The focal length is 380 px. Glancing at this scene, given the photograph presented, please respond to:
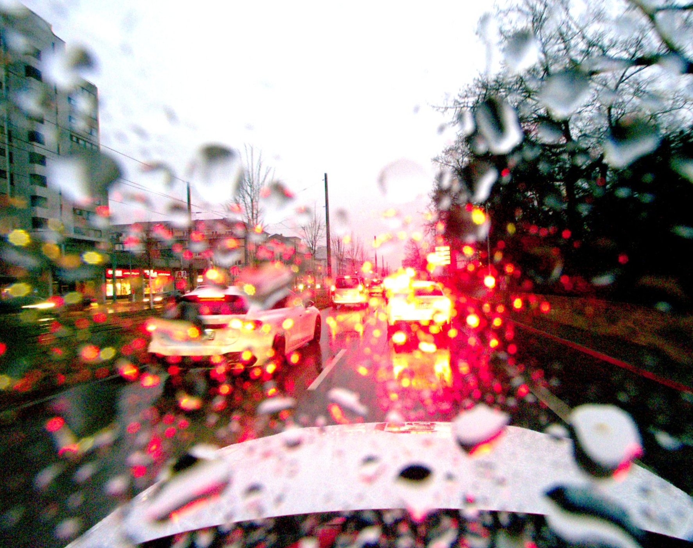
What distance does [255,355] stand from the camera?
5679 millimetres

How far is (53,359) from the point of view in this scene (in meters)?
8.55

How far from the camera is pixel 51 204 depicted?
57348 mm

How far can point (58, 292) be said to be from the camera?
175 feet

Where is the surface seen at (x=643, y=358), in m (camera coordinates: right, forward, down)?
(5.03, 5.72, 1.41)

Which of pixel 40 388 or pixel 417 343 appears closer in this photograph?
pixel 40 388

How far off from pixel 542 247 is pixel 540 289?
184 cm

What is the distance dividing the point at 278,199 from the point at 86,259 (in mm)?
41786

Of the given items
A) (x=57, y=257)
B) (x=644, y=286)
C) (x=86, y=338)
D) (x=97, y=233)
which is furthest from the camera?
(x=97, y=233)

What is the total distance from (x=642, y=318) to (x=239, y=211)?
1410cm

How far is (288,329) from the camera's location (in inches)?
279

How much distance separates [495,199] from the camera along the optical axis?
60.7 ft

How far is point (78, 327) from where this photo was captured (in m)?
15.6

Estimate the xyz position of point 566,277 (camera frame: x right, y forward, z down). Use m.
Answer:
(7.56, 12.00, 0.11)

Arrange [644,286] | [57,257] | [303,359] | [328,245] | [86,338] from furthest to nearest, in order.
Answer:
[57,257] → [328,245] → [86,338] → [644,286] → [303,359]

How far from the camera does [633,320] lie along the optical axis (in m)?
6.86

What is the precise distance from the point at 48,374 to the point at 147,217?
23600mm

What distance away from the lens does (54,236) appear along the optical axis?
176 feet

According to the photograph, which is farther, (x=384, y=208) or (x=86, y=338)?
(x=384, y=208)

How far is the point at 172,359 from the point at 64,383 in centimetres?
167

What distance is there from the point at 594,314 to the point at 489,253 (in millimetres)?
14183

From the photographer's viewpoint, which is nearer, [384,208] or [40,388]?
[40,388]

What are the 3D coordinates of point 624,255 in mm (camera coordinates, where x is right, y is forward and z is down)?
(7278, 8909, -479)
